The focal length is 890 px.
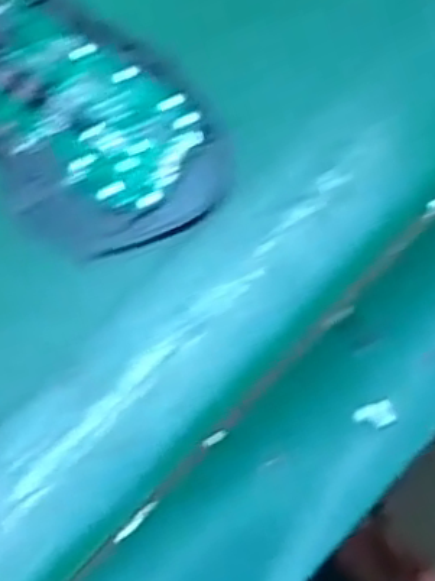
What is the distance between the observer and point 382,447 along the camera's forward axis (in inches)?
11.07

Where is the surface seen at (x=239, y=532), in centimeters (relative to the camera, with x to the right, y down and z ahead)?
(0.7, 7.7, 28.4)

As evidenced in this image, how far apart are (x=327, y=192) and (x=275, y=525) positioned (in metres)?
0.111

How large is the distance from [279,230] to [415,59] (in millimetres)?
78

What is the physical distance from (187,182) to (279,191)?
0.032 m

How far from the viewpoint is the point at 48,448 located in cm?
29.4

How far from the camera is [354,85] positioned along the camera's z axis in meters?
0.304

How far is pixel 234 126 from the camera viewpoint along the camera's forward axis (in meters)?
0.306

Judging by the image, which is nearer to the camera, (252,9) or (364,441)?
(364,441)

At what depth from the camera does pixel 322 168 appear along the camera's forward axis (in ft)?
0.986

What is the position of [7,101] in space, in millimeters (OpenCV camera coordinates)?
(-69, -63, 302)

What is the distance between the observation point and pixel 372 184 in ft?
0.976

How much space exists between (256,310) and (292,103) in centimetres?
7.2

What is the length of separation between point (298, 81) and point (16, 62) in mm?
97

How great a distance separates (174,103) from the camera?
0.303m

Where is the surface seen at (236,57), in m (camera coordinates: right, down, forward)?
(0.007, -0.082, 0.309)

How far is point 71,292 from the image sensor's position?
30.3 cm

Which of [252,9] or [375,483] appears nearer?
[375,483]

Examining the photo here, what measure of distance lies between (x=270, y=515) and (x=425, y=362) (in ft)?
0.229

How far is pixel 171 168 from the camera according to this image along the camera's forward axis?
0.300m
